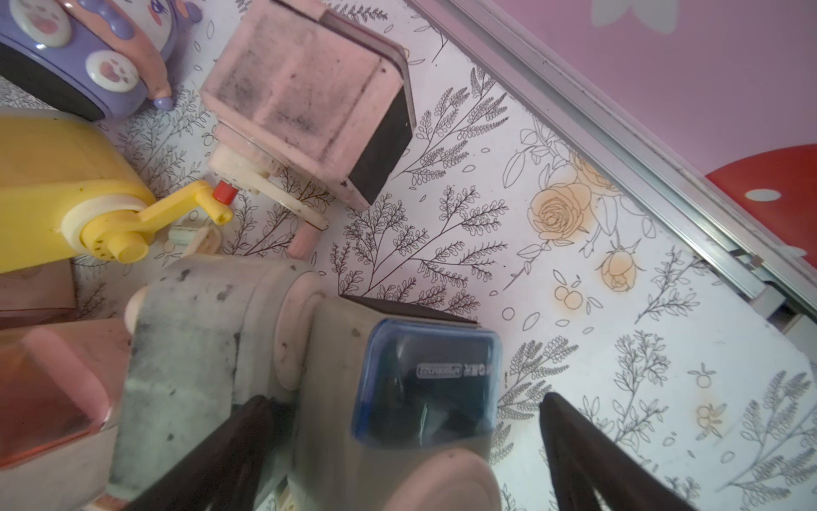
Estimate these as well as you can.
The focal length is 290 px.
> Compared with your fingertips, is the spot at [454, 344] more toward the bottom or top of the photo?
The spot at [454, 344] is nearer the top of the photo than the fingertips.
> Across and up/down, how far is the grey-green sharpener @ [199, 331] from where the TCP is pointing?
Needs 7.8 cm to the left and 1.4 cm up to point at the grey-green sharpener @ [199, 331].
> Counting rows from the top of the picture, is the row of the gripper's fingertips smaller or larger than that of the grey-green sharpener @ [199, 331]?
The row number is larger for the gripper's fingertips.
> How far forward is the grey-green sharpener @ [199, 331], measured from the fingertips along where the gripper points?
2.1 cm more.
